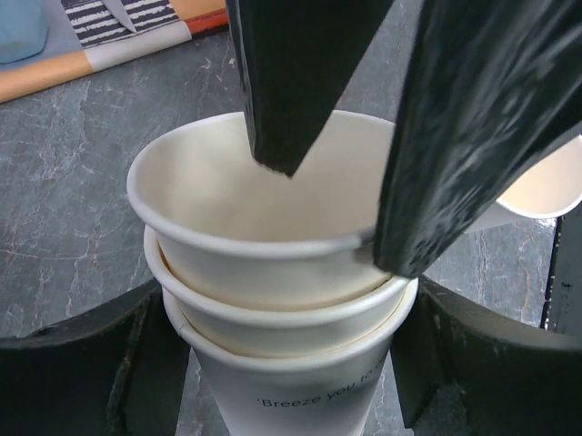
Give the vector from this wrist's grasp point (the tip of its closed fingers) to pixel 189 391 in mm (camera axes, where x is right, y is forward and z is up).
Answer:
(-77, 111, -108)

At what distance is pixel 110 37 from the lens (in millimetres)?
324

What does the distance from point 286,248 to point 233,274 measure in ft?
0.047

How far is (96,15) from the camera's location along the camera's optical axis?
0.332 meters

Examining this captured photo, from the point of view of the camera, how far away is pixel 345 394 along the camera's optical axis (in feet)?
0.325

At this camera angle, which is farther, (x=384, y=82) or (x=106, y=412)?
(x=384, y=82)

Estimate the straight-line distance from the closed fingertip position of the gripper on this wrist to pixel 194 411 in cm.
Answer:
17.8

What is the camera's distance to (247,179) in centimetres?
14.3

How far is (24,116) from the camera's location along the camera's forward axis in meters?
0.299

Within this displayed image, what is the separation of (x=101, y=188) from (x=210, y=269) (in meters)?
0.264

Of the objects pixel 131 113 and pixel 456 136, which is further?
pixel 131 113

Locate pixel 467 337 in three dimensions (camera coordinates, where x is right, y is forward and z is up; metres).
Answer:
(0.035, 0.073, -0.024)

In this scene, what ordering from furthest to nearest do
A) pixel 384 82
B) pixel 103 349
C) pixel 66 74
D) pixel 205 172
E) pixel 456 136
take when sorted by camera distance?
pixel 384 82 → pixel 66 74 → pixel 205 172 → pixel 103 349 → pixel 456 136

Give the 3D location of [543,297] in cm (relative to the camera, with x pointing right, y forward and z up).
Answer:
(22.4, 31.9, -7.1)

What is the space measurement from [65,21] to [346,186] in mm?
346

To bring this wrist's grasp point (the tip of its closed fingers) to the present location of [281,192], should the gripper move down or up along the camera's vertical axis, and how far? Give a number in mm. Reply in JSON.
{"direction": "up", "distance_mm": 30}

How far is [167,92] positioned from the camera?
0.324 meters

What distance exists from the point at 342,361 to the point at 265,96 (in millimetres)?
66

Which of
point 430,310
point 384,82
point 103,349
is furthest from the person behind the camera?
point 384,82

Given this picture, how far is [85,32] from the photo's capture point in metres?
0.325

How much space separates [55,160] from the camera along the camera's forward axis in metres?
0.293

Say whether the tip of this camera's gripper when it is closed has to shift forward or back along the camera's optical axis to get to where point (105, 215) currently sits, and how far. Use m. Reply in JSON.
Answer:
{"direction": "forward", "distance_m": 0.137}

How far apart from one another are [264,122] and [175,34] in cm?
31.0

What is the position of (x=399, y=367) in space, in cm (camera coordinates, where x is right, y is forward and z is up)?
(3.5, 12.1, -5.0)

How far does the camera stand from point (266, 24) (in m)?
0.068

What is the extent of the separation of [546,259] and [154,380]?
1.181 ft

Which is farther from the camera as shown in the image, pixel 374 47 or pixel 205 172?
pixel 374 47
